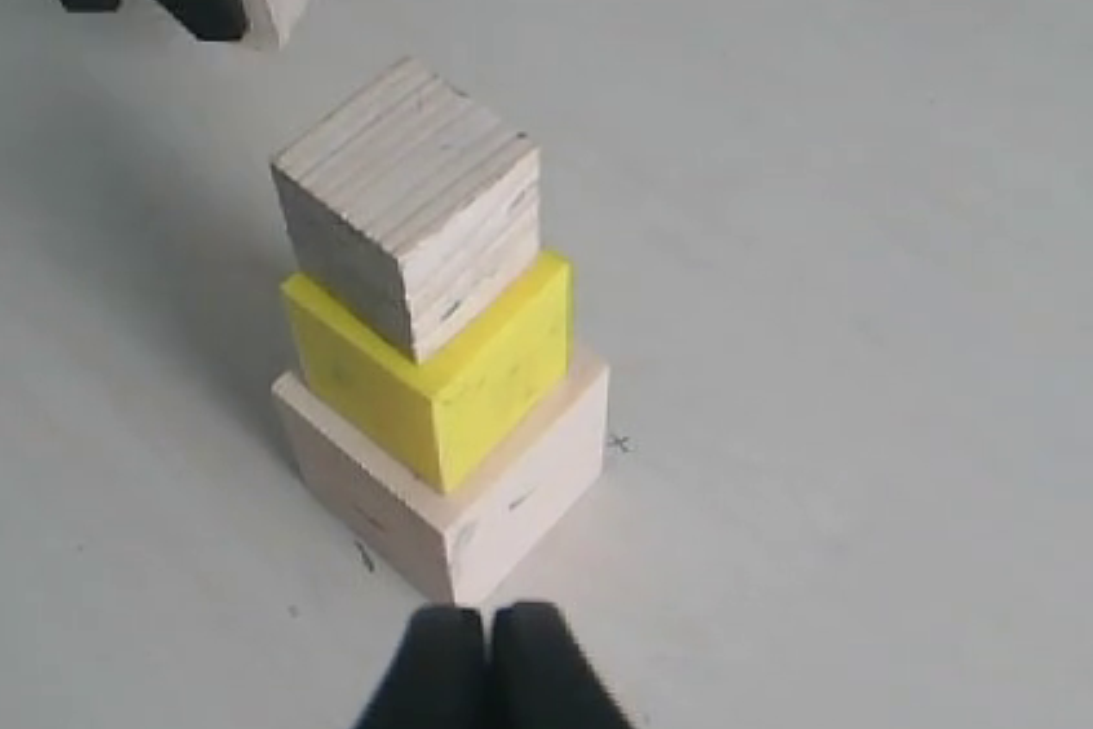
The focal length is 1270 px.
Input: How far does the counter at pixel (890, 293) lie from the point of view of this shot? Use a full sentence.
Output: The range from the camera to the counter is 52.5 centimeters.
Input: Which of the largest pale cube at pixel (541, 492) and the grained pale cube at pixel (404, 202) is the camera farther from? Use a full sentence.
Output: Checking the largest pale cube at pixel (541, 492) against the grained pale cube at pixel (404, 202), the farther from the camera turns out to be the largest pale cube.
Input: gripper aperture needed for the grained pale cube at pixel (404, 202)? Use a full sentence.
Output: The physical width of the grained pale cube at pixel (404, 202) comes out to 6.7 centimeters.
Input: Between the grained pale cube at pixel (404, 202) and the yellow cube at pixel (456, 389), how far is it? Use a full sentence.
Output: From the yellow cube at pixel (456, 389) to the grained pale cube at pixel (404, 202) it is 6.1 centimeters.
Input: Give me the depth of the yellow cube at pixel (456, 389). Use a full sentence.
Output: The yellow cube at pixel (456, 389) lies at roughly 35.4 centimeters from the camera.
